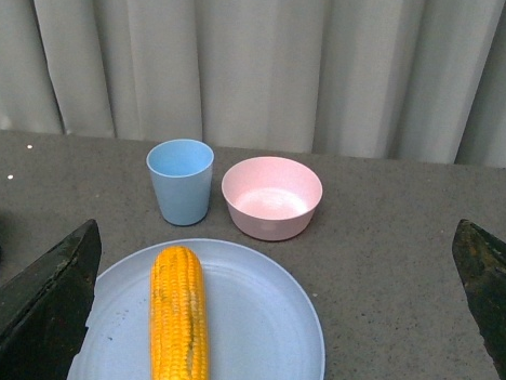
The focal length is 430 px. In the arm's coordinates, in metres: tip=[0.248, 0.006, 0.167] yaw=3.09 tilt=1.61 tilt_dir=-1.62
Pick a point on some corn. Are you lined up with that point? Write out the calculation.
Corn: at (178, 296)
Spot straight below the gripper: below the picture
Error right in the picture ~ -0.059 m
Error up in the picture ~ 0.181 m
Picture right, in the arm's axes = (cos(yaw), sin(yaw)) = (cos(3.09), sin(3.09)) = (-0.999, 0.052)
Picture up, in the arm's axes = (-sin(yaw), cos(yaw)) = (-0.052, -0.999)
Move = error right * picture right + error up * picture up = -0.059 * (-0.999, 0.052) + 0.181 * (-0.052, -0.999) = (0.050, -0.184) m
Target = tip + move = (0.248, 0.006) + (0.050, -0.184) = (0.298, -0.178) m
Length of the move = sqrt(0.050**2 + (-0.184)**2) = 0.191 m
Lined up (within 0.02 m)? 0.191 >= 0.02, so no
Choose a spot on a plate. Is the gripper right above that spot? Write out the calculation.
Plate: at (265, 328)
Spot straight below the gripper: below the picture
Error right in the picture ~ 0.015 m
Error up in the picture ~ 0.186 m
Picture right, in the arm's axes = (cos(yaw), sin(yaw)) = (cos(3.09), sin(3.09)) = (-0.999, 0.052)
Picture up, in the arm's axes = (-sin(yaw), cos(yaw)) = (-0.052, -0.999)
Move = error right * picture right + error up * picture up = 0.015 * (-0.999, 0.052) + 0.186 * (-0.052, -0.999) = (-0.025, -0.185) m
Target = tip + move = (0.248, 0.006) + (-0.025, -0.185) = (0.223, -0.179) m
Length of the move = sqrt((-0.025)**2 + (-0.185)**2) = 0.187 m
Lined up (within 0.02 m)? 0.187 >= 0.02, so no
